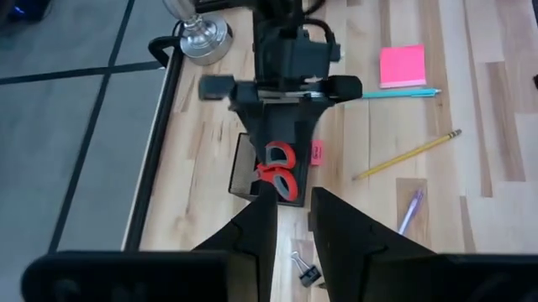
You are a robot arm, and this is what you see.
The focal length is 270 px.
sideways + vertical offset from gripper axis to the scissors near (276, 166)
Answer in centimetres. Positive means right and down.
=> -0.5, 7.0
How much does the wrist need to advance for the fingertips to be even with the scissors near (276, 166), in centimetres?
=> 20.4
